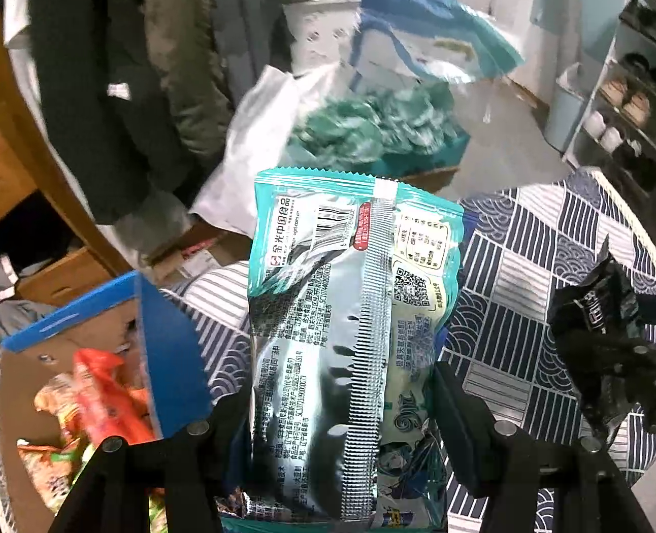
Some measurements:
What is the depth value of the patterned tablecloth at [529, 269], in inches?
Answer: 12.3
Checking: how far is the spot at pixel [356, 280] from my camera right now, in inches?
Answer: 4.2
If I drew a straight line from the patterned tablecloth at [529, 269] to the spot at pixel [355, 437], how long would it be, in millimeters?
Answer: 328
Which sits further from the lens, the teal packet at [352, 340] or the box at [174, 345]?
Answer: box
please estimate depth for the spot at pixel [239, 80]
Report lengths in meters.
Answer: 0.370
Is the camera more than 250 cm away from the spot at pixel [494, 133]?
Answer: Nope.
